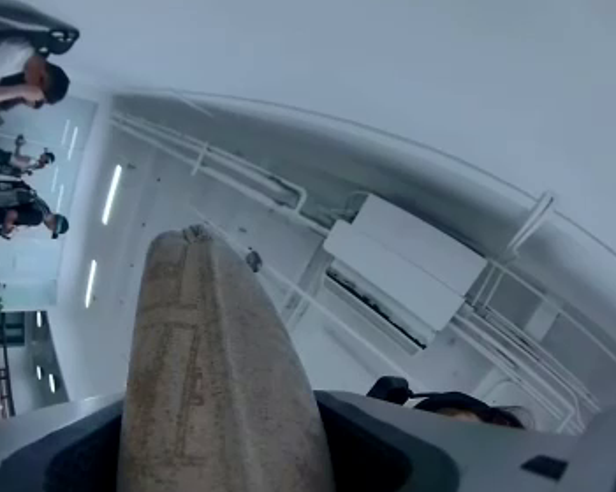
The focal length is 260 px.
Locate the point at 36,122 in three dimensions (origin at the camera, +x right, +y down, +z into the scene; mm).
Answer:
(-4422, -2305, 2771)

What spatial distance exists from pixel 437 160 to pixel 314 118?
647 millimetres

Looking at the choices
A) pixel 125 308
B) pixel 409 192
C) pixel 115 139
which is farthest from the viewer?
pixel 125 308

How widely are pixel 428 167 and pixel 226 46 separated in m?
1.197

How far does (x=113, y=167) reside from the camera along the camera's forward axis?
13.547 ft

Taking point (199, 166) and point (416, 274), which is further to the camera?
point (199, 166)

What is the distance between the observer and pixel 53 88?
87.2cm

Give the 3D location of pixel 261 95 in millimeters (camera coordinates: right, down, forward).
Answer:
(-224, -849, 1379)

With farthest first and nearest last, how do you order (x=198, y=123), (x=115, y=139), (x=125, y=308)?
1. (x=125, y=308)
2. (x=115, y=139)
3. (x=198, y=123)

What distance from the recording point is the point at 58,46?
2.858 ft

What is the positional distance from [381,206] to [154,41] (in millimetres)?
1634

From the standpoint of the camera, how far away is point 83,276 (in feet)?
14.092

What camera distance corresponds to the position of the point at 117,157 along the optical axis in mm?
4011

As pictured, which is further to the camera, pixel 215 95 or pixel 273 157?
pixel 273 157

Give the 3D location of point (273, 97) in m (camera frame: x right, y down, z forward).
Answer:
(-0.149, -0.797, 1.326)

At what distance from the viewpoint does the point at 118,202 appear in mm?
4141

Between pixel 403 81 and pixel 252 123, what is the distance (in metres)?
2.177

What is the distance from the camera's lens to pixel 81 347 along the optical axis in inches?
146.47

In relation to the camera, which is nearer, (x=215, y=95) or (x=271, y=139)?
(x=215, y=95)

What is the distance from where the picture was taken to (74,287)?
429.5cm

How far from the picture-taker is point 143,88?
7.690ft

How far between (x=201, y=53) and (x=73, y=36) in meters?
0.851

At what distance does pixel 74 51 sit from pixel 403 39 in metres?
2.425
